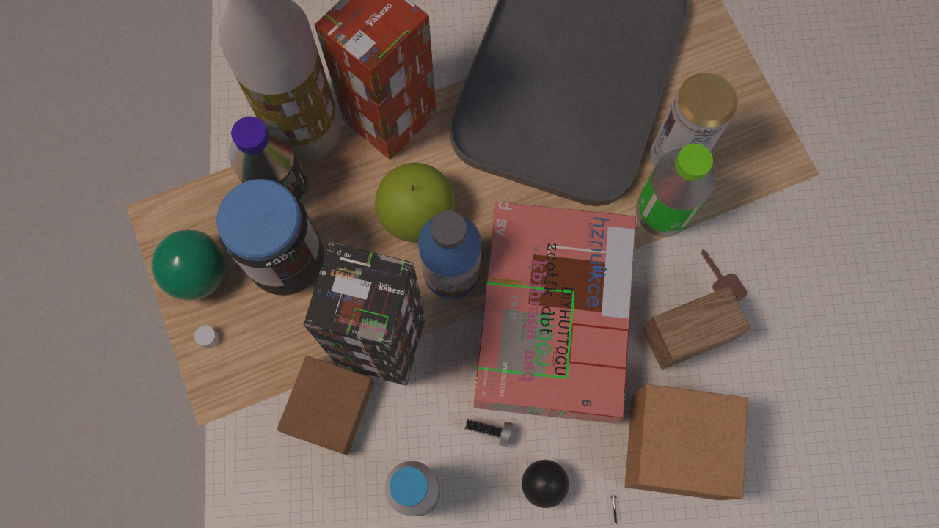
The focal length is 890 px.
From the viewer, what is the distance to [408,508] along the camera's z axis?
0.717 m

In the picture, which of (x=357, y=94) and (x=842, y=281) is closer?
(x=357, y=94)

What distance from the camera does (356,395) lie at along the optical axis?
32.09 inches

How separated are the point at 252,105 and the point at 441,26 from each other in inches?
9.74

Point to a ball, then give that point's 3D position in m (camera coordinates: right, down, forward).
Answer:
(188, 265), at (-0.256, 0.001, 0.813)

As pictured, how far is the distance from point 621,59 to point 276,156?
384 mm

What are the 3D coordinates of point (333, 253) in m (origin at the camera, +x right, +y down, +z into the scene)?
(-0.103, -0.008, 0.677)

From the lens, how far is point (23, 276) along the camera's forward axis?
183.0cm

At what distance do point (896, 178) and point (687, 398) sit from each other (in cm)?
34.8

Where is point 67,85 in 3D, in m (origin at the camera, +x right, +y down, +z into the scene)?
(-0.882, -0.392, 1.951)

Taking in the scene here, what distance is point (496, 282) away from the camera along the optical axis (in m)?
0.823

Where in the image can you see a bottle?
(412, 489)

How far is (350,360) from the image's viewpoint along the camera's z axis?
77.9 centimetres

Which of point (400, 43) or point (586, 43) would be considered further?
point (586, 43)

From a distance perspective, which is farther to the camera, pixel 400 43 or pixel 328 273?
pixel 400 43

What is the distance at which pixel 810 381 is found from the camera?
2.788 ft

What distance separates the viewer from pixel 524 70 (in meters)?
0.938

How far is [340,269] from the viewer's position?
67.3 cm

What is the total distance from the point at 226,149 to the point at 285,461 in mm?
324
